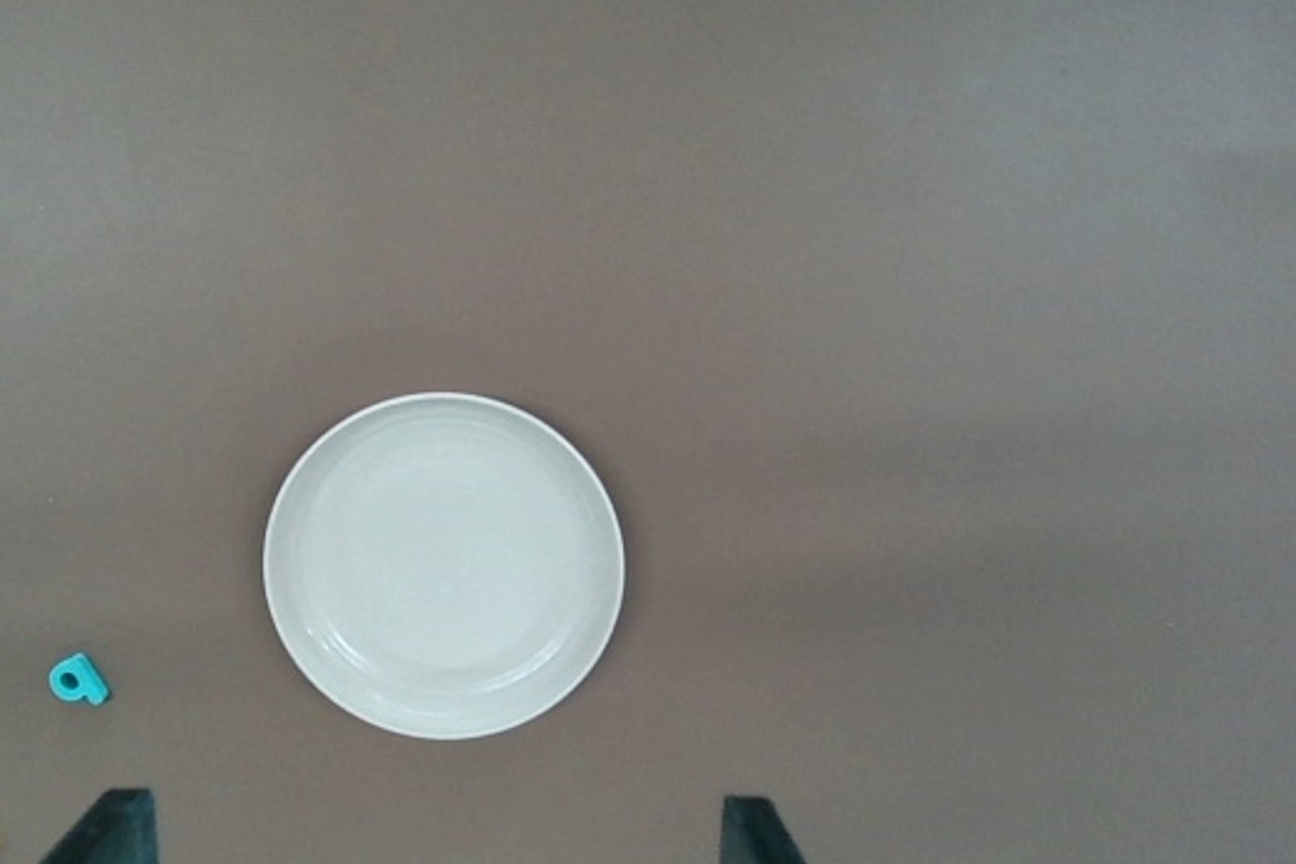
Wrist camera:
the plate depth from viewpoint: 0.547 meters.
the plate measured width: 0.197 meters.
